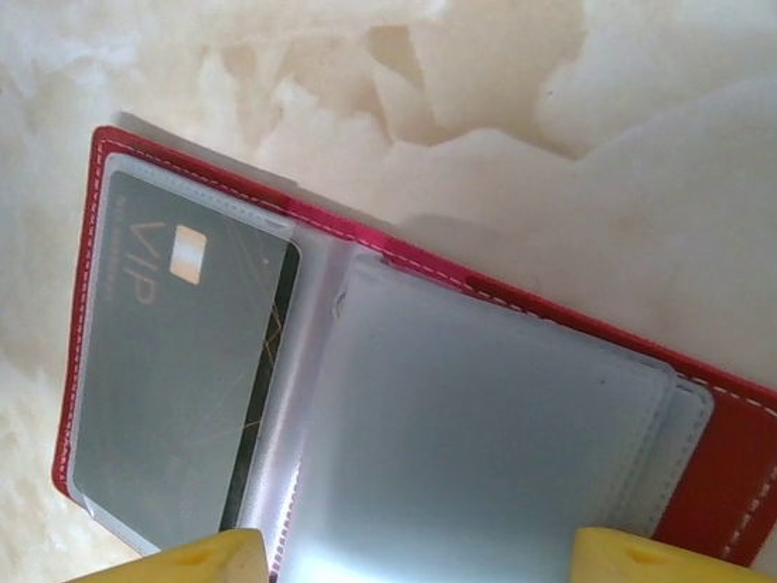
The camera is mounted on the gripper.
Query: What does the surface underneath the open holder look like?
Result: It has a cream and tan marbled pattern, like polished stone.
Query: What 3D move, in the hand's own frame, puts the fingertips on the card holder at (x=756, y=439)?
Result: 2.0 in right, then 0.9 in up, then 0.0 in back.
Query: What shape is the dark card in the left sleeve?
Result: A rectangle with rounded corners
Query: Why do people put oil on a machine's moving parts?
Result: Oil reduces friction, so the parts move smoothly and wear out more slowly.
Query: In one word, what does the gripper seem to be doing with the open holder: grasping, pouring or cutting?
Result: Grasping
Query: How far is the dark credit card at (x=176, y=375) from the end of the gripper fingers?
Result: 2.7 in.
